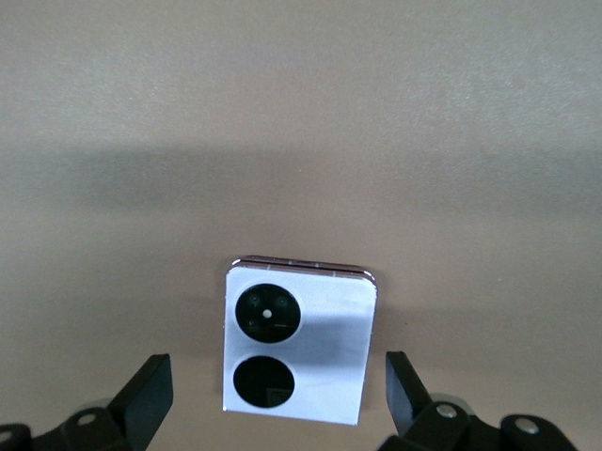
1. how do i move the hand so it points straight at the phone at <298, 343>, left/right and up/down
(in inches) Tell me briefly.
Jog 0.3 inches right and 0.1 inches up.
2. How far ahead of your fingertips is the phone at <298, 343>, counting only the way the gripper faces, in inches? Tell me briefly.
The phone at <298, 343>: 0.5 inches.
